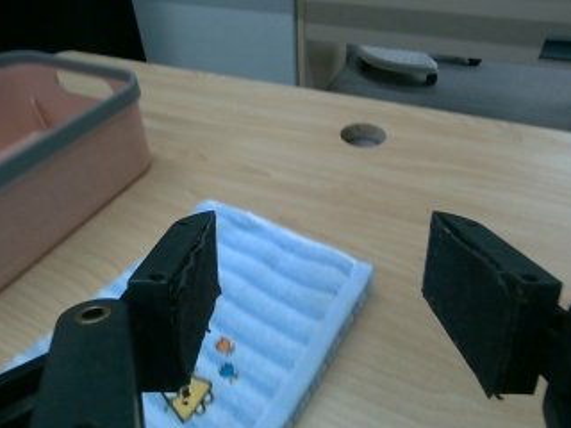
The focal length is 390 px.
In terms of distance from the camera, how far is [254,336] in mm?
231

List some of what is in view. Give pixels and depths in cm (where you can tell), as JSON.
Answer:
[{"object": "towel", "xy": [277, 295], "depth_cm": 25.3}, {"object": "tub", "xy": [16, 152]}]

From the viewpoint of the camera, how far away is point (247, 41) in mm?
1489

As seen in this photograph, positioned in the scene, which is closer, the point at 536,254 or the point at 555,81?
the point at 536,254

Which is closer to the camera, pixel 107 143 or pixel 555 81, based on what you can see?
pixel 107 143

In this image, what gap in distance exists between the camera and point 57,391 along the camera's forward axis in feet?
0.164

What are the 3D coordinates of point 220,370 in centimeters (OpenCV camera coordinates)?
(-3.6, 8.8, 21.6)

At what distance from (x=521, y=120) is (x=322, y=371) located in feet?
5.383

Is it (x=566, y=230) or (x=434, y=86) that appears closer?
(x=566, y=230)

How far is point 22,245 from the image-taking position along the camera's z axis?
0.279 m

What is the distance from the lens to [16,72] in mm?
402

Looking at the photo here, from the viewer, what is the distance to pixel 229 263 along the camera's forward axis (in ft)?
0.885

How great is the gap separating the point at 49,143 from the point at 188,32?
147.2 centimetres

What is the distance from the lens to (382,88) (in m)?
1.757

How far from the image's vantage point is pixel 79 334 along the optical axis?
61 mm

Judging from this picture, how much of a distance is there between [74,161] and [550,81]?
206.6cm

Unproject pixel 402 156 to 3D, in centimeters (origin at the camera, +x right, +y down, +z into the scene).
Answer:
(11.6, -5.8, 38.4)

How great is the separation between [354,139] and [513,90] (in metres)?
1.649
